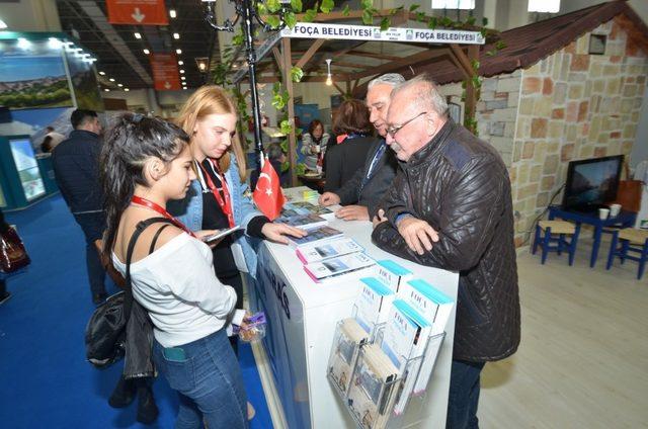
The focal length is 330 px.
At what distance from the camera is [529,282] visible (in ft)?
12.2

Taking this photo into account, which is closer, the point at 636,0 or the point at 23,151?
the point at 636,0

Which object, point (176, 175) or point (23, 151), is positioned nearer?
point (176, 175)

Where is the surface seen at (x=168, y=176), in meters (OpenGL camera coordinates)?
(-0.53, 0.13, -1.12)

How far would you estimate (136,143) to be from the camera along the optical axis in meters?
1.06

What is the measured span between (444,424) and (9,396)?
308 cm

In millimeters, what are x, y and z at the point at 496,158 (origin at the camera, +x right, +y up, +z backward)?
(603, 196, -1146)

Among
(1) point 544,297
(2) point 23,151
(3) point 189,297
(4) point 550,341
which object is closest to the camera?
(3) point 189,297

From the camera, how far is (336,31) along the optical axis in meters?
2.84

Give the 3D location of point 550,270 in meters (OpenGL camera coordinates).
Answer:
(2.74, -0.68, -3.98)

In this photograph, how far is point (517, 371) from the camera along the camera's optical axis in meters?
2.48

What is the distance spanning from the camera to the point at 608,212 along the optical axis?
3.96m

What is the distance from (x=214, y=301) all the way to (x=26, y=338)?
3.24 metres

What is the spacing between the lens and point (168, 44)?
1568 cm

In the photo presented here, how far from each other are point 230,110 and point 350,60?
19.2 feet

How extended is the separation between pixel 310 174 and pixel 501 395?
3929mm

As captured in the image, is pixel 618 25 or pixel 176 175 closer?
pixel 176 175

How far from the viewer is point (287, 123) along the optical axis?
3.11 metres

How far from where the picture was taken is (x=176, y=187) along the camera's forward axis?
44.9 inches

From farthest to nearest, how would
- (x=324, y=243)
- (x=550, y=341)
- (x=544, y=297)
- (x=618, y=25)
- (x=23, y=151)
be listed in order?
(x=23, y=151) > (x=618, y=25) > (x=544, y=297) > (x=550, y=341) > (x=324, y=243)

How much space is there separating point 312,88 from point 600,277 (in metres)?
10.9

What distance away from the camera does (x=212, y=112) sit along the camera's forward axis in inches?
57.4

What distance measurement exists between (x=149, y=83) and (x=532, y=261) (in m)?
28.9
